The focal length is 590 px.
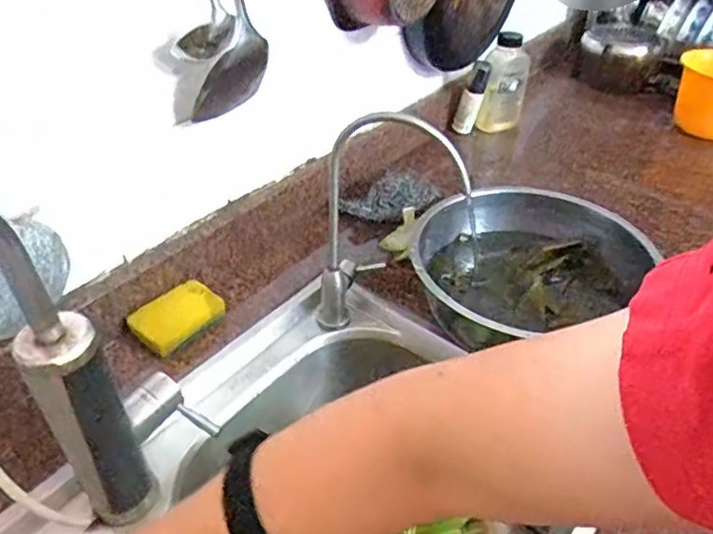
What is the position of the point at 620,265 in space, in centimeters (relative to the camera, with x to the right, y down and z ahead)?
(29.2, -0.2, 64.6)

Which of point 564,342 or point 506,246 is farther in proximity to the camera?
point 506,246

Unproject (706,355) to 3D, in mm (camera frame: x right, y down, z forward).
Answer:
(93, 23, 155)

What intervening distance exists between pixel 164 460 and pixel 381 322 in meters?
0.27

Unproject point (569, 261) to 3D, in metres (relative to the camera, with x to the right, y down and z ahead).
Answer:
(0.243, -0.006, 0.668)

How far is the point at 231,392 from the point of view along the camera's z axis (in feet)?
2.04

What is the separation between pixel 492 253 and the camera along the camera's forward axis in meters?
0.71

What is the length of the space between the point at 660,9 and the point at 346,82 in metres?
0.68

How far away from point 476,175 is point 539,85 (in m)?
0.28

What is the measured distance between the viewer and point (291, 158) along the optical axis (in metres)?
1.17

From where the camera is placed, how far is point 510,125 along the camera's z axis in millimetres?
1021

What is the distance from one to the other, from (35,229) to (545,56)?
38.23 inches

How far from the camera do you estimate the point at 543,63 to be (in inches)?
45.44

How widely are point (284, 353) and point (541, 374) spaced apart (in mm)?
449

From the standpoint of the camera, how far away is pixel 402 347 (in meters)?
0.68

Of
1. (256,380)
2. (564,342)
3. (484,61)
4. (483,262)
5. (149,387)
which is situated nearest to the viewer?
(564,342)

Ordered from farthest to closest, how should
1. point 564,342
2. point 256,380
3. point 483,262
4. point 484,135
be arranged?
point 484,135 > point 483,262 > point 256,380 > point 564,342

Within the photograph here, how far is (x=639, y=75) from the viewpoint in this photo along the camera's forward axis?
45.83 inches

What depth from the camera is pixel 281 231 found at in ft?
2.52

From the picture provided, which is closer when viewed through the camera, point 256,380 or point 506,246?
point 256,380

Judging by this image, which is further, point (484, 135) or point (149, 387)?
point (484, 135)

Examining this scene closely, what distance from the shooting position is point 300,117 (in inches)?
43.27

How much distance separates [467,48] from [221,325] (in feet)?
1.86
